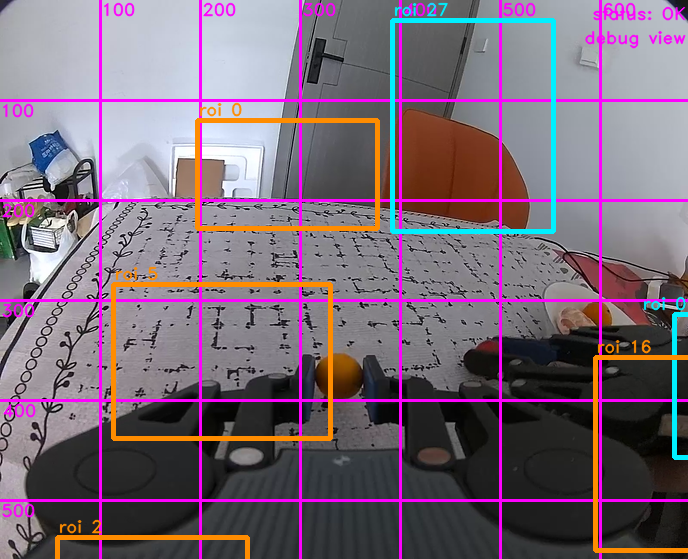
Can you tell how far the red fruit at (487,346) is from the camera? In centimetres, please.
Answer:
Close to 21.4 cm.
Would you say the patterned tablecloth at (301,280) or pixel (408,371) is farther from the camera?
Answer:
The more distant is the patterned tablecloth at (301,280).
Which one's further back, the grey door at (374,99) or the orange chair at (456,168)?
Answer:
The grey door.
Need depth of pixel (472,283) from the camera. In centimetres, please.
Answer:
Approximately 32.3 cm.
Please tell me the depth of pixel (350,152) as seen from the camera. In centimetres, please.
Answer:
Pixel (350,152) sits about 155.7 cm away.
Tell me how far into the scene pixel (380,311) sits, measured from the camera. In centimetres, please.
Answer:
It's about 25.5 cm away.
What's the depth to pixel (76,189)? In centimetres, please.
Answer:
110.7 cm from the camera.
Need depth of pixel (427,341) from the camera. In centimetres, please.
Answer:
I'd say 23.7 cm.
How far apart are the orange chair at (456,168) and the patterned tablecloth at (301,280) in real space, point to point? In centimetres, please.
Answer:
I get 64.4 cm.
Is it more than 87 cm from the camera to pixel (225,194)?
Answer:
yep
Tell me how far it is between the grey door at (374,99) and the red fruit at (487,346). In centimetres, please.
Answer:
I get 155.3 cm.
